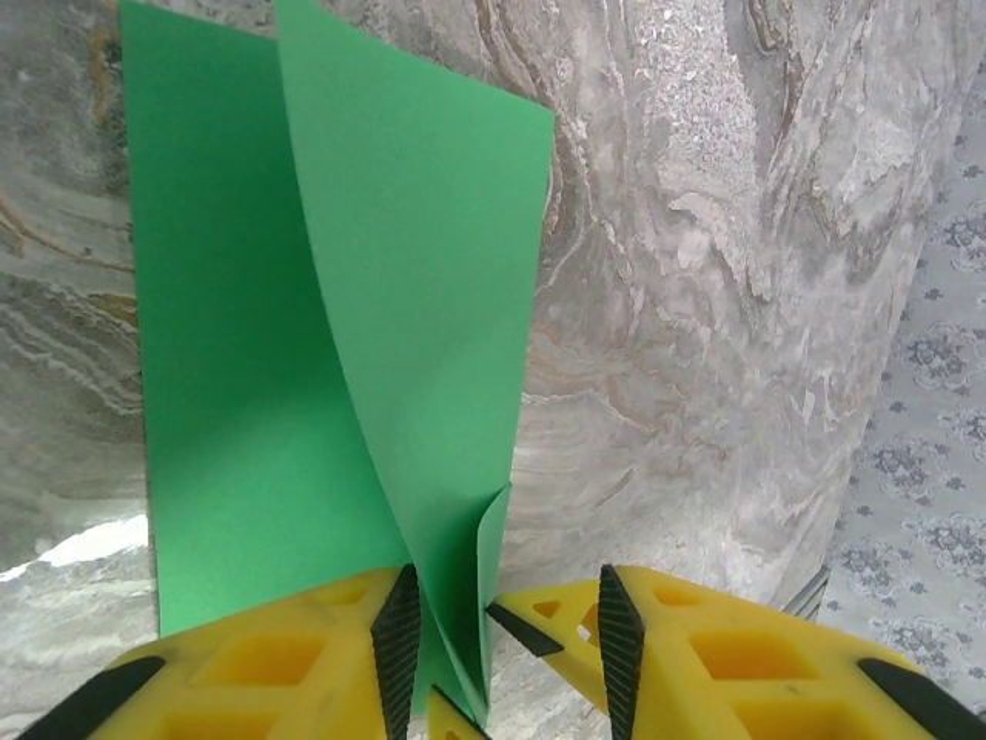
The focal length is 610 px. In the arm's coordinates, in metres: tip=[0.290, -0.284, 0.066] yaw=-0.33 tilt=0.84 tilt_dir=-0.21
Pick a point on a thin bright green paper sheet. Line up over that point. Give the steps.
Thin bright green paper sheet: pixel (336, 193)
Where the gripper would land: (325, 482)
Offset right in the picture ≈ 0.007 m
Offset up in the picture ≈ 0.057 m
Picture right, in the arm's axes = (cos(yaw), sin(yaw)) = (cos(-0.33), sin(-0.33)) = (0.946, -0.324)
Picture up, in the arm's axes = (-sin(yaw), cos(yaw)) = (0.324, 0.946)
Move = offset right × picture right + offset up × picture up = 0.007 × (0.946, -0.324) + 0.057 × (0.324, 0.946) = (0.025, 0.052) m
Target = tip + move = (0.290, -0.284) + (0.025, 0.052) = (0.315, -0.232) m
Length of the move = √(0.025² + 0.052²) = 0.058 m
Lined up already (within 0.02 m)? 0.058 ≥ 0.02, so no
